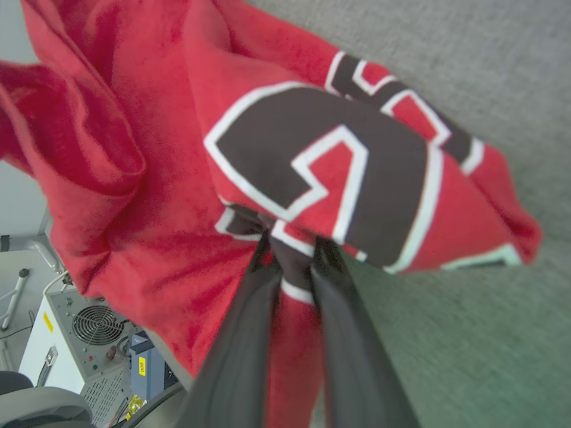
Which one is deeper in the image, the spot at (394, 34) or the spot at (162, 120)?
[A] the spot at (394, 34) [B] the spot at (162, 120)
[B]
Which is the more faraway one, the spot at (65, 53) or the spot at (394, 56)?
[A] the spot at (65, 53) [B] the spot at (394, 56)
[A]
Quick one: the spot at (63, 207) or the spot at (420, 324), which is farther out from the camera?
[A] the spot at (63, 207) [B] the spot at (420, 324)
[A]
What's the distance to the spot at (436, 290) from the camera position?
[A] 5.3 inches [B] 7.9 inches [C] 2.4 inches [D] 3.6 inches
[D]
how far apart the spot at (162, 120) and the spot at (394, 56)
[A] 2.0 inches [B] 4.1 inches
[B]
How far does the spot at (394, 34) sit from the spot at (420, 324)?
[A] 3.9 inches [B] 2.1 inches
[A]
